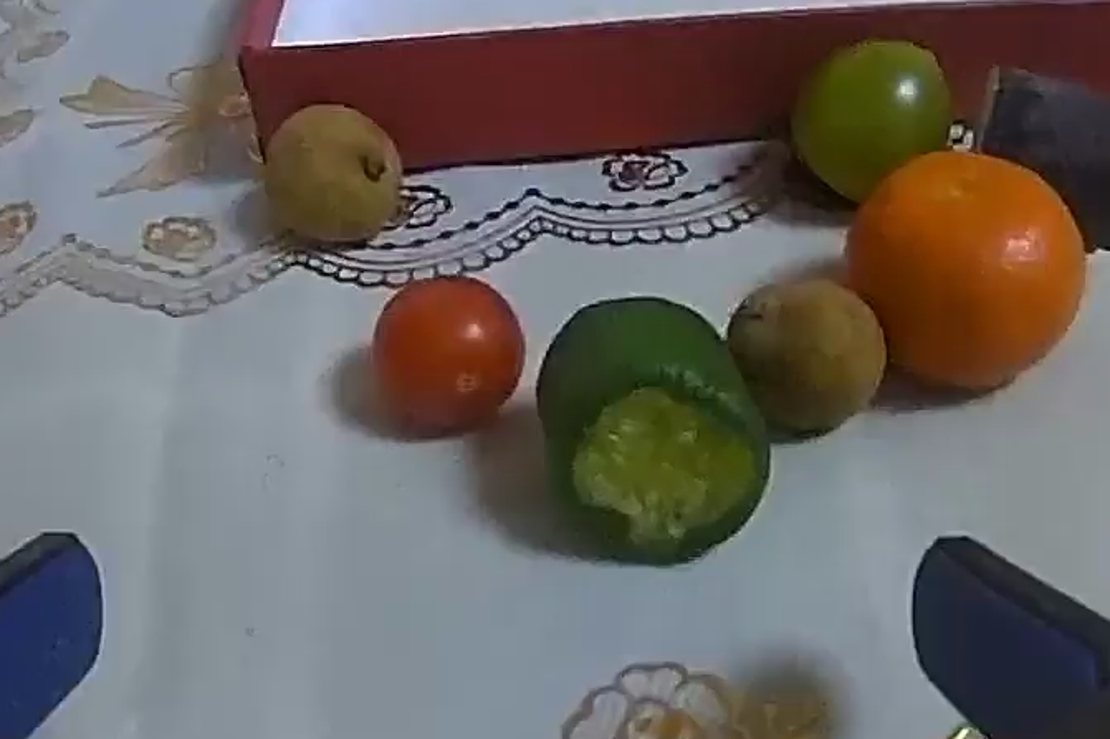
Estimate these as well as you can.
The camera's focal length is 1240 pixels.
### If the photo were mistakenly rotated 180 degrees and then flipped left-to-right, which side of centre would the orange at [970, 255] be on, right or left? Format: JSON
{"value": "right"}

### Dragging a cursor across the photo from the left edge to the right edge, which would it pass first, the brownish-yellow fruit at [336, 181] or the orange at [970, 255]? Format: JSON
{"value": "the brownish-yellow fruit"}

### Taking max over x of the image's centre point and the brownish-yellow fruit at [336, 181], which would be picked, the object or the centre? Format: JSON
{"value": "the centre"}

